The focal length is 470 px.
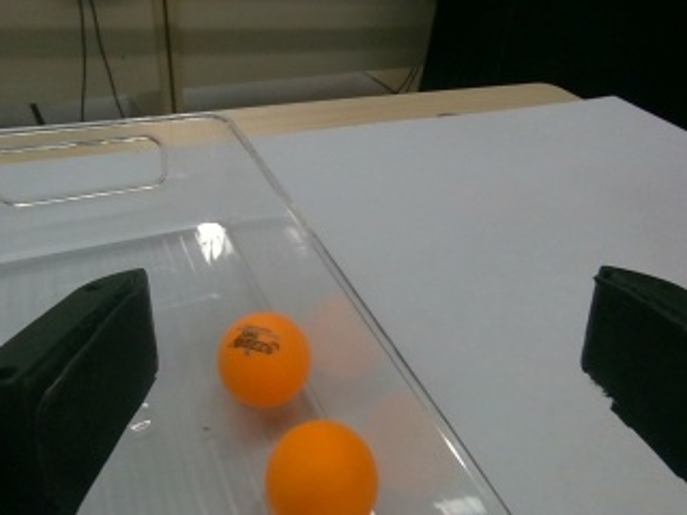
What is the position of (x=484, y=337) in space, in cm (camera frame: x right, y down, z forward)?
(7.8, 4.5, 26.4)

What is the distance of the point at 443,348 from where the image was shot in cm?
25.3

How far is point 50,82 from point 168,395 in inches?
54.32

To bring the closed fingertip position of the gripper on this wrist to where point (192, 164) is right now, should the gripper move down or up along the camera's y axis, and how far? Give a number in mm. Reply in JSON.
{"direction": "up", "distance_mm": 61}

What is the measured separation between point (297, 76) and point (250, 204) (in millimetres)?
1472

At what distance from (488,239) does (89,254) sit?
261 millimetres

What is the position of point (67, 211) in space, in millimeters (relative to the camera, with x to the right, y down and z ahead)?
(-156, -26, 254)

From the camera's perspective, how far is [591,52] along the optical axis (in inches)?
44.21

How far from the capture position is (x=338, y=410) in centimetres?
21.3

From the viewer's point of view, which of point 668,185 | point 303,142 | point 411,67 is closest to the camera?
point 303,142

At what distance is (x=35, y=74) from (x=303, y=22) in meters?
0.803

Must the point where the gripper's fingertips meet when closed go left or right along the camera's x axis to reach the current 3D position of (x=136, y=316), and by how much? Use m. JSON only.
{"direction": "left", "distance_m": 0.041}

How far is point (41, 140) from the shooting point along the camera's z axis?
8.40 inches

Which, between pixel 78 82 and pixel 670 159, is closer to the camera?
pixel 670 159

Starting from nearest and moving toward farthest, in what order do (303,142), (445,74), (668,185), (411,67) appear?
(303,142), (668,185), (445,74), (411,67)

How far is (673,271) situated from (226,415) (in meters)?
0.325

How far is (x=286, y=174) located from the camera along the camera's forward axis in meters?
0.355

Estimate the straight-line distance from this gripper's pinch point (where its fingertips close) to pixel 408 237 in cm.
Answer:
21.4

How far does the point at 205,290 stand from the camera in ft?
0.838

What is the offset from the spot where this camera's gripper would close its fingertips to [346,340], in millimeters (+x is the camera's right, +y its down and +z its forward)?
(-4, 27, 74)

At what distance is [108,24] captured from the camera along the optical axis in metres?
1.225

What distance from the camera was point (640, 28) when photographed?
102.4 cm

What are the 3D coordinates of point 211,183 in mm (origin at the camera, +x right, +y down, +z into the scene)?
(-82, -46, 283)

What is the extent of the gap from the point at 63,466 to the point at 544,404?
0.752 feet

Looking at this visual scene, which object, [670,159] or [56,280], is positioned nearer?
[56,280]

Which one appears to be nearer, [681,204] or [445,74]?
[681,204]

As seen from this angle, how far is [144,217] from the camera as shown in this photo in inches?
11.08
